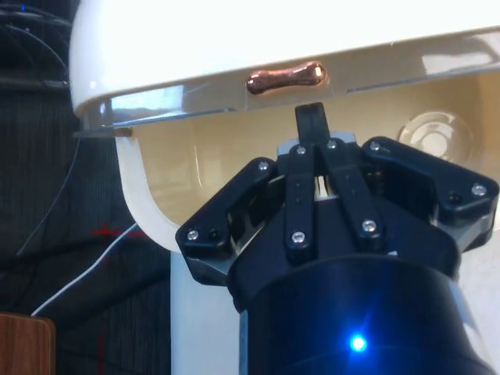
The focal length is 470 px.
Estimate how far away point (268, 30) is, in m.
0.244
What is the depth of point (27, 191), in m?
1.568
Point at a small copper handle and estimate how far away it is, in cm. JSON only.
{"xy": [309, 73], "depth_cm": 24.6}
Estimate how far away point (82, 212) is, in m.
1.506
